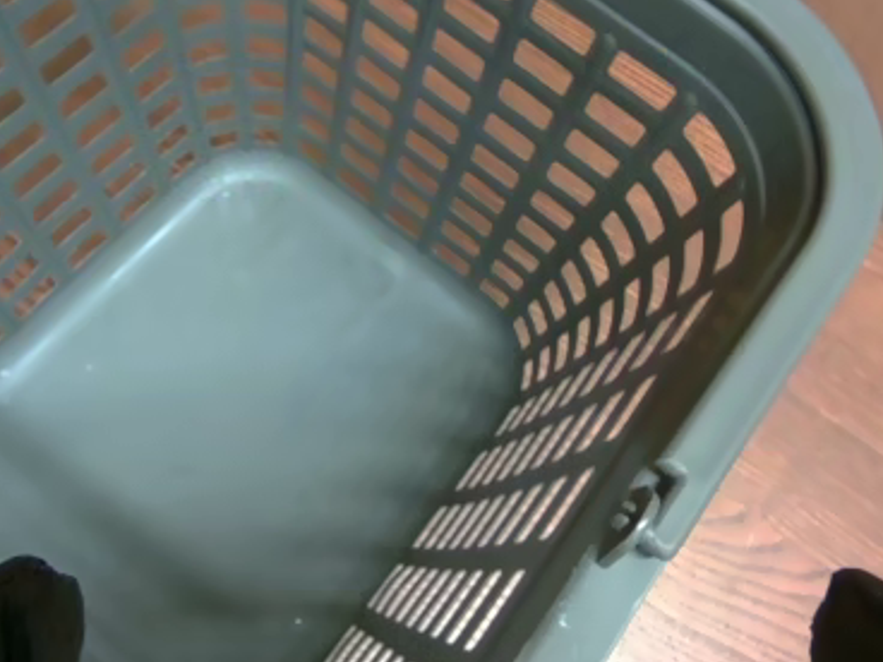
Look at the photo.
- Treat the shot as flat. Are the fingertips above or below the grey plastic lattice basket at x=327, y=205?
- In the shot, the fingertips are below the grey plastic lattice basket at x=327, y=205.
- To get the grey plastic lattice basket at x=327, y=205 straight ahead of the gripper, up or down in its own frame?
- The gripper should go down.
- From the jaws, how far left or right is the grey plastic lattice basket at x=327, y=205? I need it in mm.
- Approximately 69 mm to the left.
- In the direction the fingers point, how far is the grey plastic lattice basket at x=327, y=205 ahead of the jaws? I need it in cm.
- Close to 39 cm.
